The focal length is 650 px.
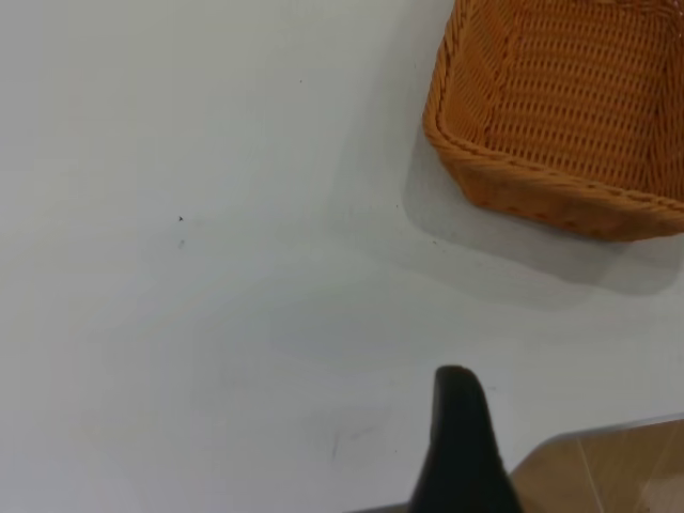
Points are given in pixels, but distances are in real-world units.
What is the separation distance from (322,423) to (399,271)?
0.122 m

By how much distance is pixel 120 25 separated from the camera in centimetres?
59.8

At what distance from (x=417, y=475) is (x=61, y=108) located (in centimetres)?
55.4

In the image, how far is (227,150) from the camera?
53.1 cm

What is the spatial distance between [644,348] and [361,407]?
0.194 m

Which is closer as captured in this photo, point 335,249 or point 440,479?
point 440,479

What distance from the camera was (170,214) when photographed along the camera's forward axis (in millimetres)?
507

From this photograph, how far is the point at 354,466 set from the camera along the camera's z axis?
16.34 inches

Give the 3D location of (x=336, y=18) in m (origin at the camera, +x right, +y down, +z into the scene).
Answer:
(-0.012, -0.221, 0.591)

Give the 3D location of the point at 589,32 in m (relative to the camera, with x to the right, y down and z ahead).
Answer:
(0.197, -0.191, 0.544)

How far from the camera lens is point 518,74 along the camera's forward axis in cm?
53.2

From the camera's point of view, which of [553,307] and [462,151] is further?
[553,307]

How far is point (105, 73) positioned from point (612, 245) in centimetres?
44.0

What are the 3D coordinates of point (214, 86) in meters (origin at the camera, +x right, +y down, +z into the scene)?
(-0.115, -0.153, 0.562)

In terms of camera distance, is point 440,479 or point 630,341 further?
point 630,341

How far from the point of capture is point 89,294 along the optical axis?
1.573ft

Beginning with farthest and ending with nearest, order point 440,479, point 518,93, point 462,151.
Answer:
point 518,93
point 462,151
point 440,479

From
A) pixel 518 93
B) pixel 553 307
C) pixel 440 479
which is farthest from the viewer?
pixel 518 93

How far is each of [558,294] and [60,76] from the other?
1.483 feet

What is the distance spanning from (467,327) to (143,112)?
32.1 cm

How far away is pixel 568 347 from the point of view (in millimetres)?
445

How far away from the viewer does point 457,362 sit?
0.444m

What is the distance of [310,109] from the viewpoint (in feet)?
1.792
